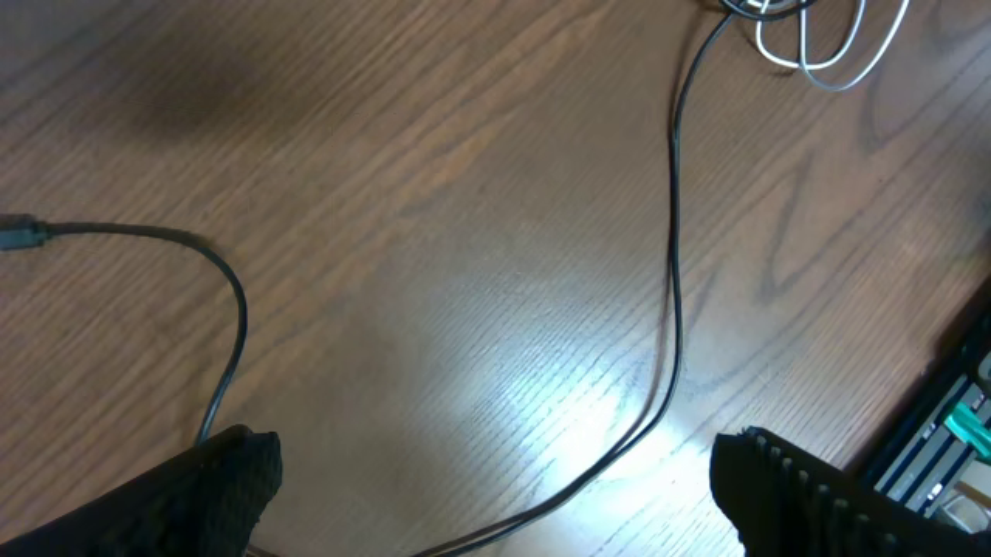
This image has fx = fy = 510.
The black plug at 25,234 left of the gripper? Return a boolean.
true
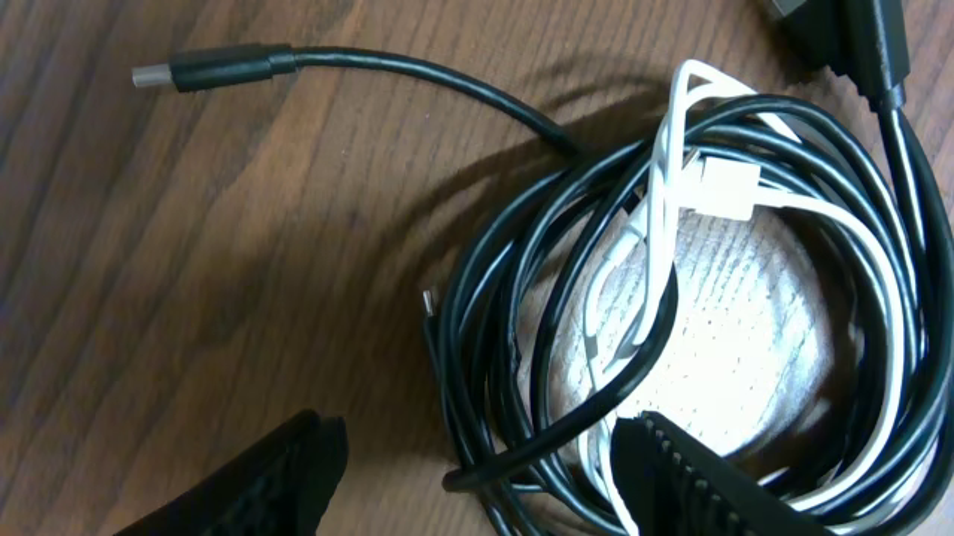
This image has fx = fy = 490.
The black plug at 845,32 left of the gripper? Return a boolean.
false
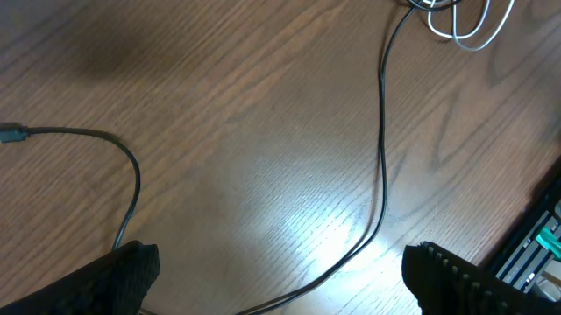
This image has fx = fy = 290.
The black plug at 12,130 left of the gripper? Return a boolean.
true
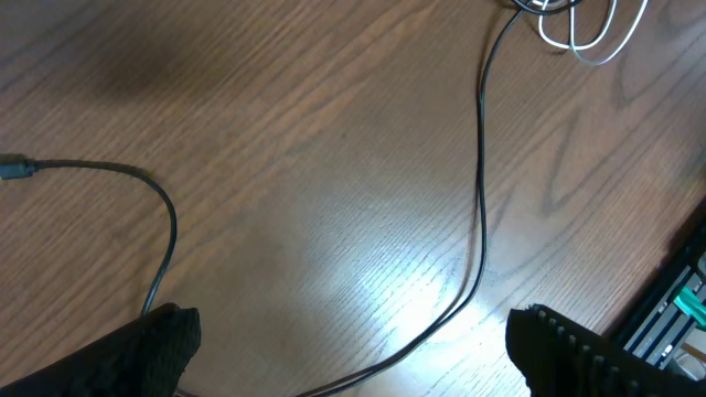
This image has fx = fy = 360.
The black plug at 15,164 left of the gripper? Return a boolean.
true
